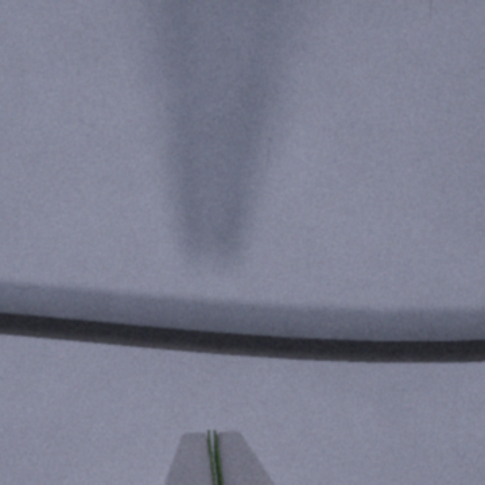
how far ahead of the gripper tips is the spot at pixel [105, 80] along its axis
roughly 2.8 centimetres
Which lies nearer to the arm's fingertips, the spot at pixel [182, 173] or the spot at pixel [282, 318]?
the spot at pixel [282, 318]
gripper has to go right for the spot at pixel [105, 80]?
no
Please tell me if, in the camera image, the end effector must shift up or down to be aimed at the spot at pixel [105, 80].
up
